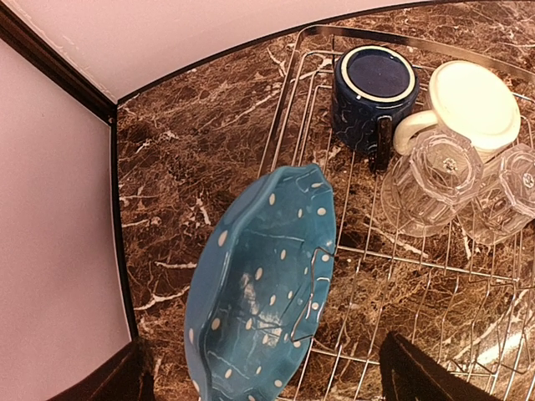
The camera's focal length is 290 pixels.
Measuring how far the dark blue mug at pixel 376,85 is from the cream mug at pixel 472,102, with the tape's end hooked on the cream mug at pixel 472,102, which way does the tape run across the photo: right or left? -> left
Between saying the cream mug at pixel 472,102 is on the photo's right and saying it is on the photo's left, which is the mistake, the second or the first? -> the second
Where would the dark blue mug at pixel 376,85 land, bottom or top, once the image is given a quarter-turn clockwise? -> bottom
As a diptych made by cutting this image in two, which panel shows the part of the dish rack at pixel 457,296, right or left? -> right
